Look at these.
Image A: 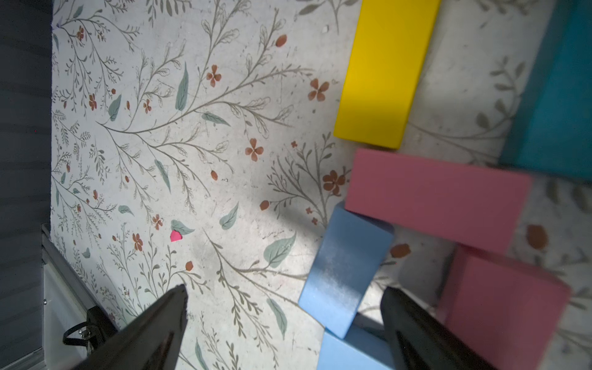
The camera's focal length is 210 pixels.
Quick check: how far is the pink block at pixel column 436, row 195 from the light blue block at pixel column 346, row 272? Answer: 5.3 centimeters.
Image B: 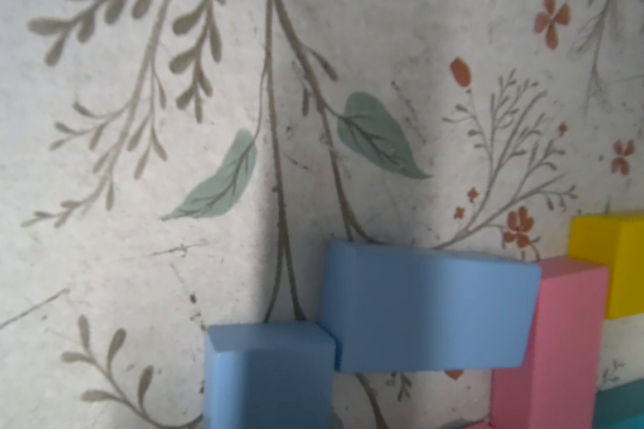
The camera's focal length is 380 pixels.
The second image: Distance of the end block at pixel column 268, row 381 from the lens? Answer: 8.1 centimeters.
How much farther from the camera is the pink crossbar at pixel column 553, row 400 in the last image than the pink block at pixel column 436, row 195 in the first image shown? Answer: 3.3 centimeters.
